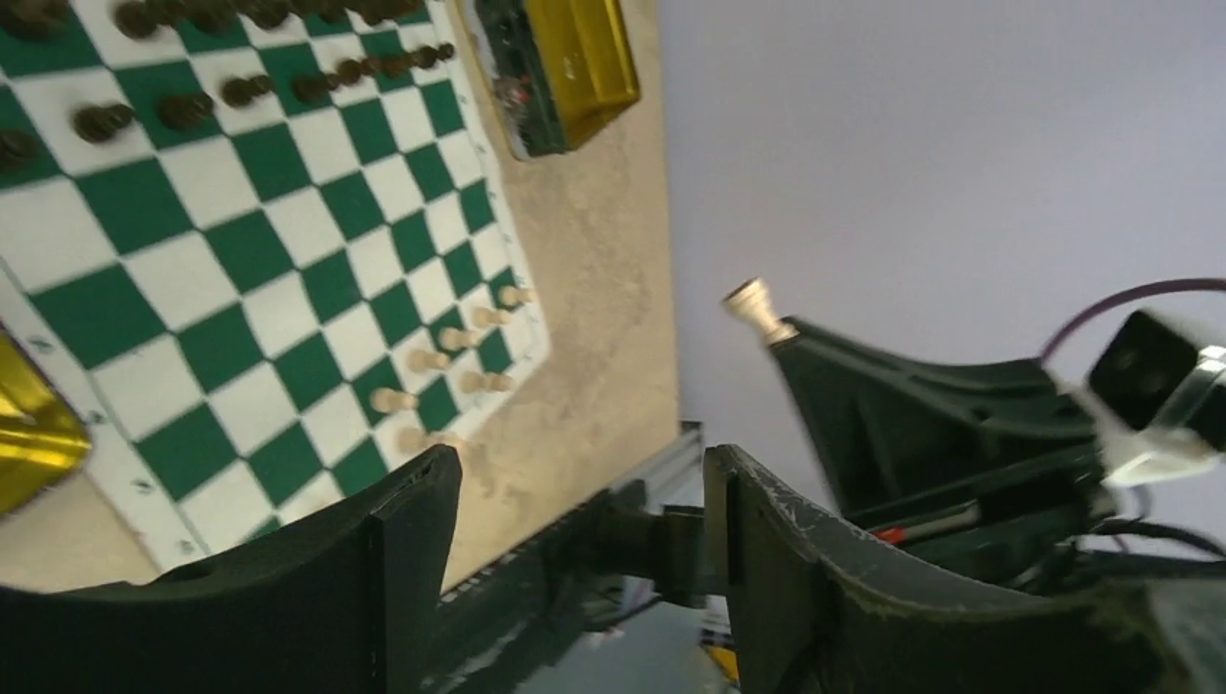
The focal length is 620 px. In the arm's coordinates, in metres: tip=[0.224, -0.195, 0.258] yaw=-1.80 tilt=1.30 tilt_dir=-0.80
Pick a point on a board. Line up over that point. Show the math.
Board: pixel (245, 253)
Where the gripper would land: (88, 441)
Error right in the picture ≈ 0.056 m
Error up in the picture ≈ 0.095 m
Picture right, in the arm's axes = (cos(yaw), sin(yaw)) = (cos(-1.80), sin(-1.80)) = (-0.227, -0.974)
Picture up, in the arm's axes = (-sin(yaw), cos(yaw)) = (0.974, -0.227)
Move = error right × picture right + error up × picture up = 0.056 × (-0.227, -0.974) + 0.095 × (0.974, -0.227) = (0.080, -0.076) m
New position = tip + move = (0.224, -0.195) + (0.080, -0.076) = (0.304, -0.271) m
Distance to move = √(0.080² + (-0.076)²) = 0.110 m
Lined up before the move (within 0.02 m)? 0.110 ≥ 0.02, so no
